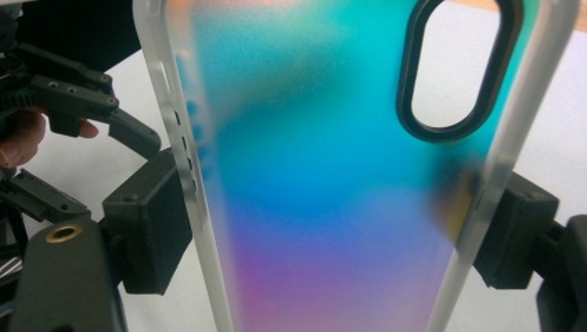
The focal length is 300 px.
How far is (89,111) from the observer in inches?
7.91

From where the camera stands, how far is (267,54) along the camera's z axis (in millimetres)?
66

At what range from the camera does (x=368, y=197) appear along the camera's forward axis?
82 mm

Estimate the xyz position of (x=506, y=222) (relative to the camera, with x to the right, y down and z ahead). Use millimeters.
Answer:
(56, 14, 78)

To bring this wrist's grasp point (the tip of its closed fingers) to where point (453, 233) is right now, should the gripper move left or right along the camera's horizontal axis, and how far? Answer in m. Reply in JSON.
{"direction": "right", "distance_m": 0.036}

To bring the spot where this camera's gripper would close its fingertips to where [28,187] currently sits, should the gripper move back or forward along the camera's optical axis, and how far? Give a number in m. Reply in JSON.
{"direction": "forward", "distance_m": 0.043}

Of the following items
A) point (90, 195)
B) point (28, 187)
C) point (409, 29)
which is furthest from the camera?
point (90, 195)

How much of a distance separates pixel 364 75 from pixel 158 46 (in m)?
0.046

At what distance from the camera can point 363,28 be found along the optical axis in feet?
0.201

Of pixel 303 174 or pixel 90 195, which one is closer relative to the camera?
pixel 303 174

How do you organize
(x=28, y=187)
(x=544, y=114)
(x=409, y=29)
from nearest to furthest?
(x=409, y=29) < (x=28, y=187) < (x=544, y=114)

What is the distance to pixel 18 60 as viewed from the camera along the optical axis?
187 mm

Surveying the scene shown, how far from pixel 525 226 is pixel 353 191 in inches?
1.73

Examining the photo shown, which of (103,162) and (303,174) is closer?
(303,174)

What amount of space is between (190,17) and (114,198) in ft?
0.155

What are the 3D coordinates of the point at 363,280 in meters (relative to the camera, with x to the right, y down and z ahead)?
(0.023, 0.036, 0.096)

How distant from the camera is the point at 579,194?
0.192m

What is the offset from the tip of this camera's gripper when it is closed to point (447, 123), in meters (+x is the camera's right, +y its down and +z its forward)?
(0.119, -0.044, 0.134)

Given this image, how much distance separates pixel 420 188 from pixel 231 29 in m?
0.060

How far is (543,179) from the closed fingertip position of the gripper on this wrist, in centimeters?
18.5

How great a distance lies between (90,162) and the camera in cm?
33.9

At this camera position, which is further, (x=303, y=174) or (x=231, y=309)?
(x=231, y=309)

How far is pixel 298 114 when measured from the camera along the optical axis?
0.238 feet

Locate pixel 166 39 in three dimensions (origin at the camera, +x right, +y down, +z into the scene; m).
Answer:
(-0.027, -0.028, 0.065)

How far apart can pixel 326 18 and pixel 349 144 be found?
0.029 metres

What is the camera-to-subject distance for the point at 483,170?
7.3 cm

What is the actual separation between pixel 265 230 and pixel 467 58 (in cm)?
28.7
